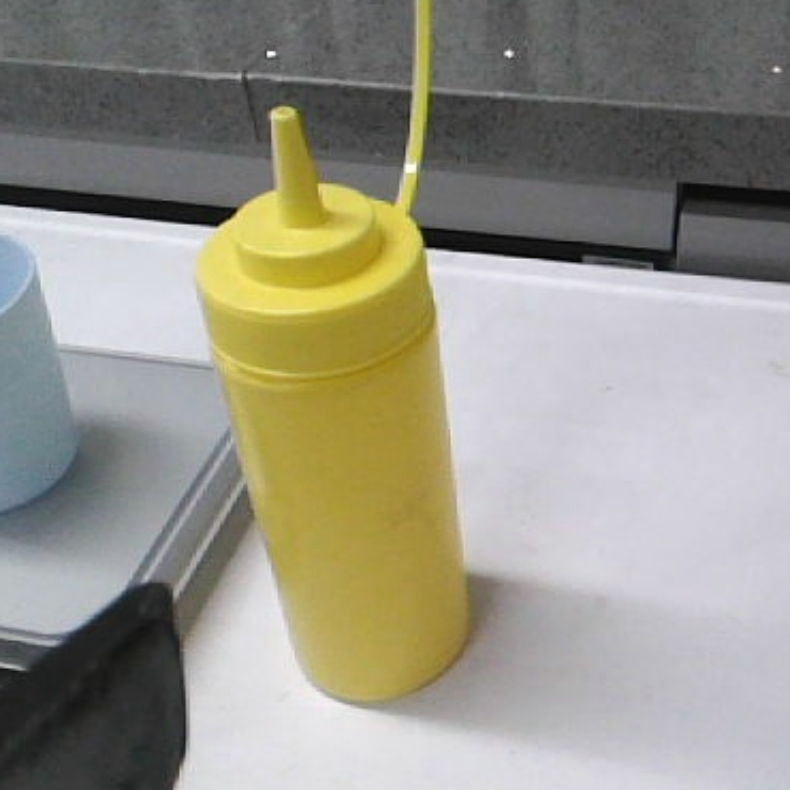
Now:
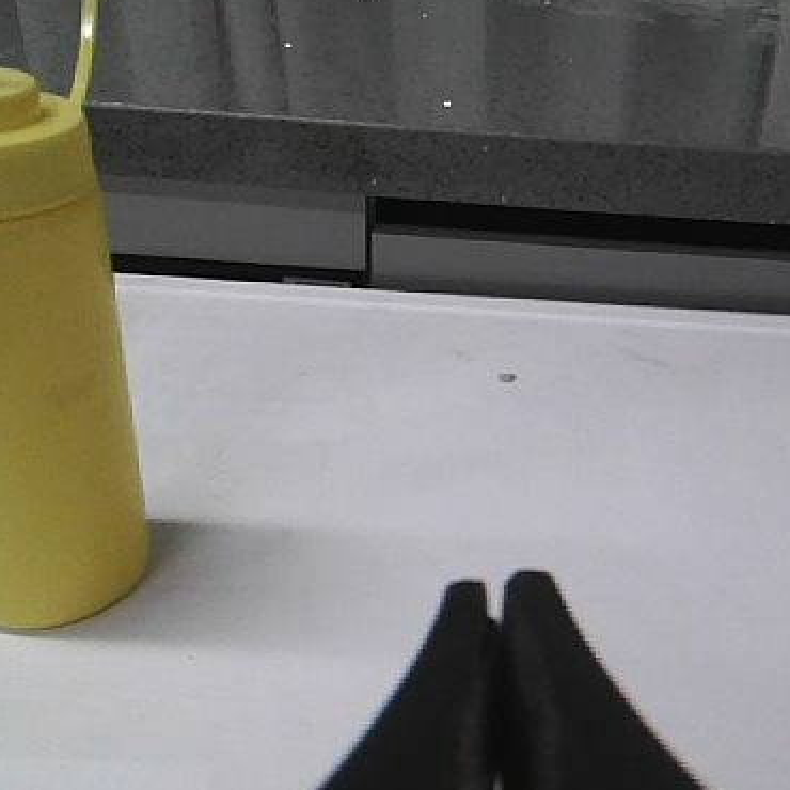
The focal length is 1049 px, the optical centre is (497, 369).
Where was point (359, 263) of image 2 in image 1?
[665, 243]
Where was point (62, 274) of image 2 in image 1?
[400, 409]
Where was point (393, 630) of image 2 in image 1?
[718, 745]
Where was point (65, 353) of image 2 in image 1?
[400, 478]
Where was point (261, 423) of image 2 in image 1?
[569, 454]
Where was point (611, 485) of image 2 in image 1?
out of view
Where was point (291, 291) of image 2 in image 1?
[593, 275]
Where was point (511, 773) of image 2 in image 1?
on the gripper
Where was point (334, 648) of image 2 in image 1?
[656, 760]
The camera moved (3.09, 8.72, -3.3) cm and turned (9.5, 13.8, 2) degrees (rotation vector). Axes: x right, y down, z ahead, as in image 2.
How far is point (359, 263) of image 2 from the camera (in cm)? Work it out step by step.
Match in image 1: (665, 243)
Lens distortion: small
Corrected for the turn = (665, 243) rotated by (-9.5, -13.8, -2) degrees = (409, 417)
Disparity in y = 417 - 263 = 154 px
Pixels from centre = 417 - 369 = 48 px
Depth = (focal length * move down - pixels from centre * move ahead) / disparity = (1049 * 8.72 - 48 * (-3.3)) / 154 = (9147.28 - (-158.4)) / 154 = 9305.68 / 154 = 60.4 cm
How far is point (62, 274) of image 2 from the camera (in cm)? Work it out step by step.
Match in image 1: (400, 409)
Lens distortion: small
Corrected for the turn = (400, 409) rotated by (-9.5, -13.8, -2) degrees = (133, 602)
Disparity in y = 602 - 274 = 328 px
Pixels from centre = 602 - 369 = 233 px
Depth = (focal length * move down - pixels from centre * move ahead) / disparity = (1049 * 8.72 - 233 * (-3.3)) / 328 = (9147.28 - (-768.9)) / 328 = 9916.18 / 328 = 30.2 cm
